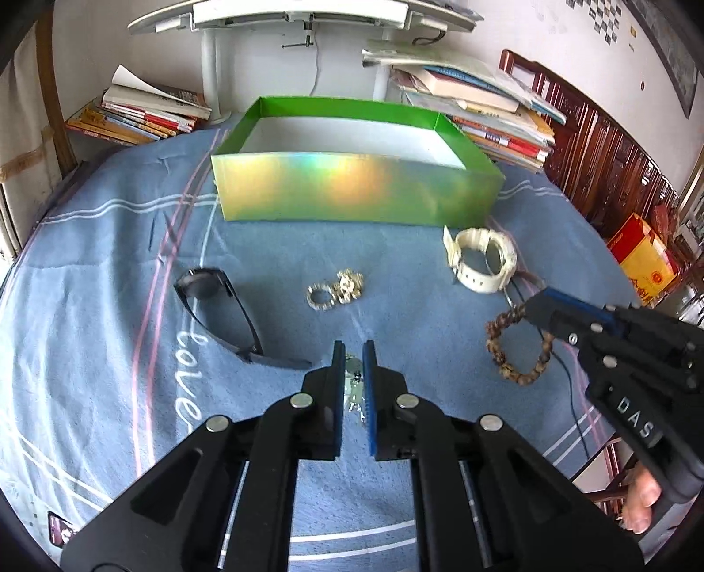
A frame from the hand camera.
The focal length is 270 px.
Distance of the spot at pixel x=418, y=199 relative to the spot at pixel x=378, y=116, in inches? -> 7.8in
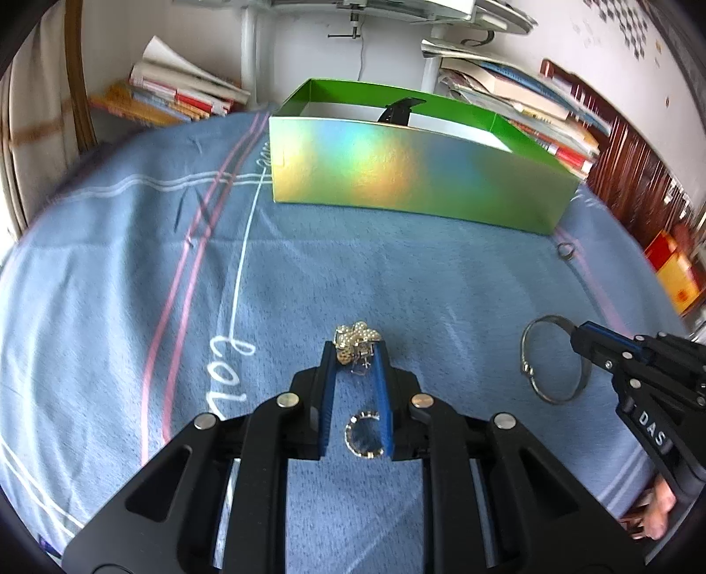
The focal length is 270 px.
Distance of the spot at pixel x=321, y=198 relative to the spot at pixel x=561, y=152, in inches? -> 18.2in
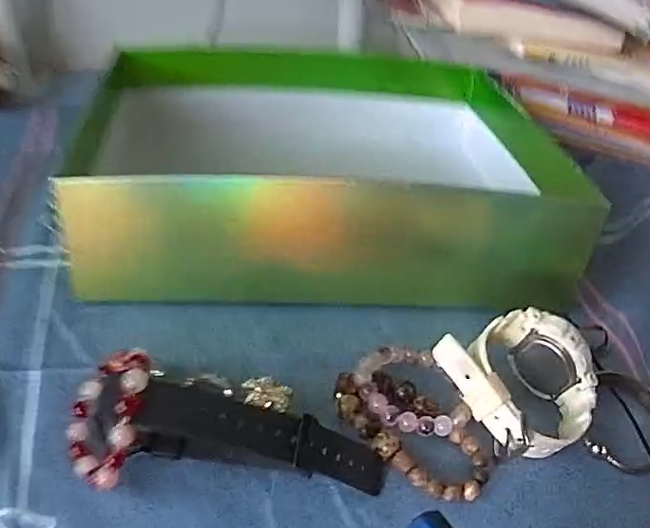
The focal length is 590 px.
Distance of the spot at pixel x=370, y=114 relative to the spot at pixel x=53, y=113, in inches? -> 10.1in
